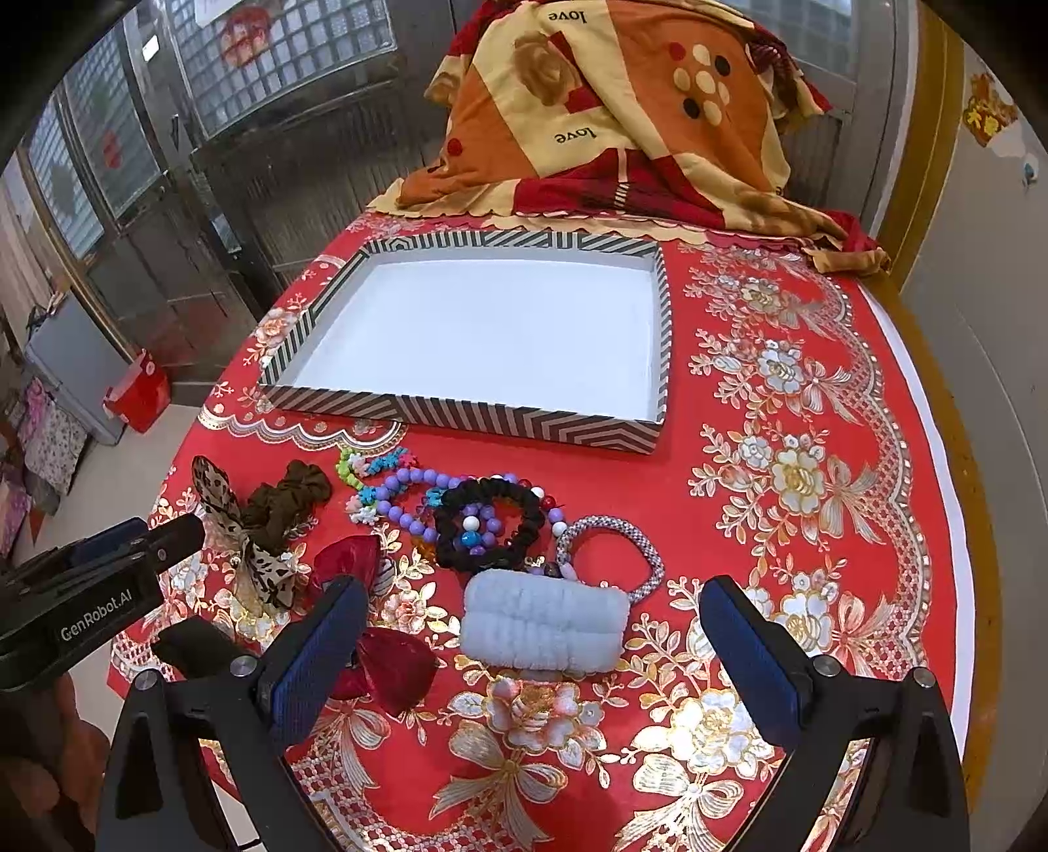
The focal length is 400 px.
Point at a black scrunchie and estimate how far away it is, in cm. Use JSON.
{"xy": [507, 554], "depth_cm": 21.6}
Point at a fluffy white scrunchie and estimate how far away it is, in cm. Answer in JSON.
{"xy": [522, 619], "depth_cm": 18.1}
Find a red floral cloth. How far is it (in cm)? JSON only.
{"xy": [791, 474], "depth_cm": 24.5}
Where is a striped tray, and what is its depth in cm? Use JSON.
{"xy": [569, 427], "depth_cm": 25.2}
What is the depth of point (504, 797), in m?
0.164
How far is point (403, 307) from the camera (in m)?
0.369
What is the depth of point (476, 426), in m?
0.274
